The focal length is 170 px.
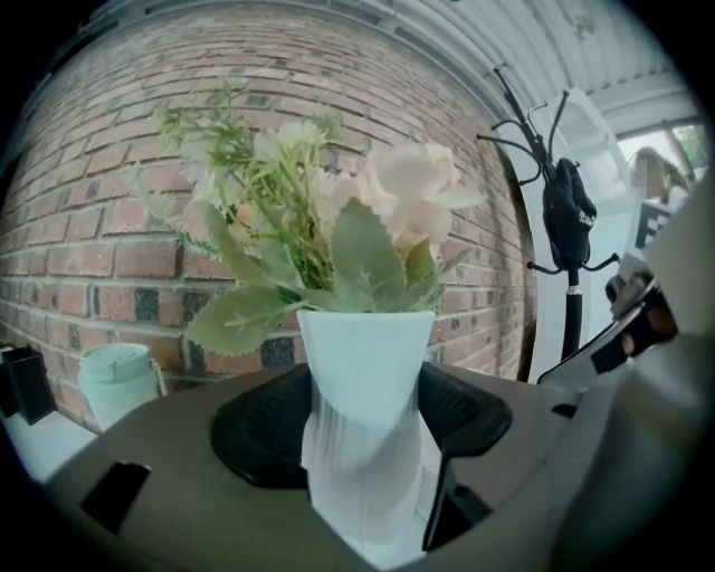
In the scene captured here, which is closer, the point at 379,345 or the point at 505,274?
the point at 379,345

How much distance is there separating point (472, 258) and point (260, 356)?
0.479 meters

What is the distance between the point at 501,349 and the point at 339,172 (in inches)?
27.36

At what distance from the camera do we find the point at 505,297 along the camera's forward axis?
47.9 centimetres

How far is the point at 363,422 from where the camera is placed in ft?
0.215

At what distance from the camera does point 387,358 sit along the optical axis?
0.208 feet

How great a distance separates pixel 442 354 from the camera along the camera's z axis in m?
0.318

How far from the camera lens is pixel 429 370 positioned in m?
0.072

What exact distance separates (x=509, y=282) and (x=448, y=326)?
0.424 meters

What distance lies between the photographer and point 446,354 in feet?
1.058

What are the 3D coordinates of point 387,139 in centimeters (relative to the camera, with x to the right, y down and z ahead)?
(5.7, -30.2, 28.2)

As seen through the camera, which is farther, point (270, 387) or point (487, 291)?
point (487, 291)

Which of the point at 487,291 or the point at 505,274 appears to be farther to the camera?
the point at 505,274

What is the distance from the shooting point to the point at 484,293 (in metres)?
0.402

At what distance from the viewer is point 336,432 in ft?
0.218

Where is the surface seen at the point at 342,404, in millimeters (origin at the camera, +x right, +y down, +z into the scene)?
(-8, 54, 66)

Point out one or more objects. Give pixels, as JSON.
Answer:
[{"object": "black coat stand", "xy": [569, 225]}]

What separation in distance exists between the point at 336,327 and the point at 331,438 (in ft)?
0.200
